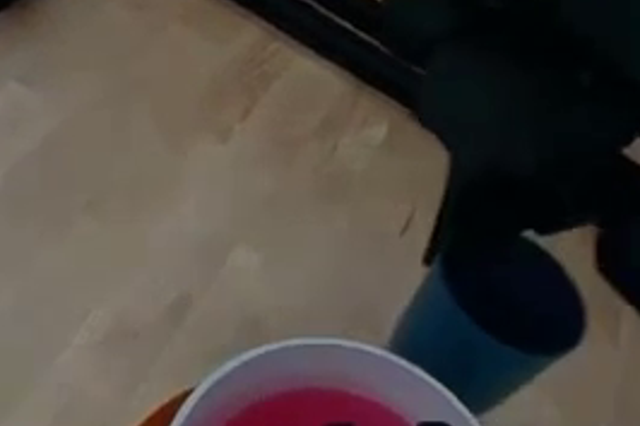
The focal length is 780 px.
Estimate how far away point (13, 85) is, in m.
0.471
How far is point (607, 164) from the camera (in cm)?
30.3
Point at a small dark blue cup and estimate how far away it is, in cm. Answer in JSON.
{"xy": [455, 338], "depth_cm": 36.3}
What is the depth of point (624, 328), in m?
0.558
